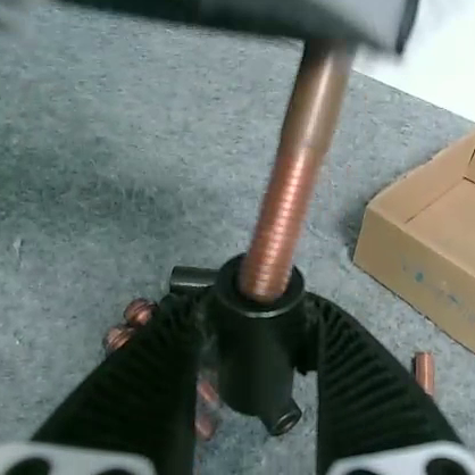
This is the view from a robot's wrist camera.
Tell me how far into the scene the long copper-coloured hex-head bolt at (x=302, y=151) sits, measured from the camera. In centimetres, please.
10.0 centimetres
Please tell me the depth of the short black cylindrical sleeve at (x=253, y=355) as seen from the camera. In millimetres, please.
111 millimetres
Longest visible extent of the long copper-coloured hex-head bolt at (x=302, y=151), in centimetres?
5.4 centimetres
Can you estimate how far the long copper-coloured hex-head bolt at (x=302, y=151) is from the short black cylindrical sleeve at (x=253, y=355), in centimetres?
4.6 centimetres
